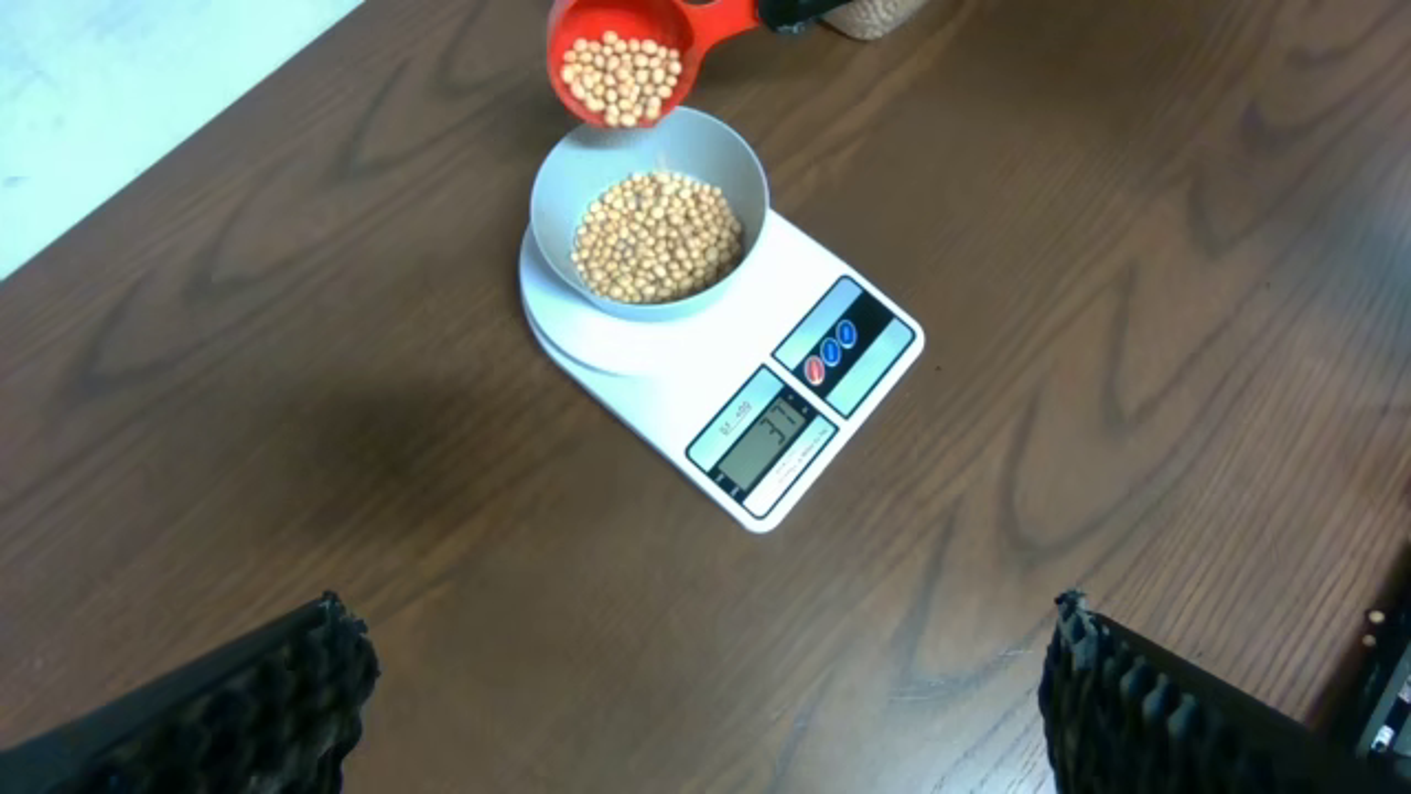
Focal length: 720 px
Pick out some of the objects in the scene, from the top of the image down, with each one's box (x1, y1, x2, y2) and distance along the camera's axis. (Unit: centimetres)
1. white bowl: [531, 108, 769, 322]; 39.0 cm
2. white digital kitchen scale: [520, 210, 924, 534]; 39.6 cm

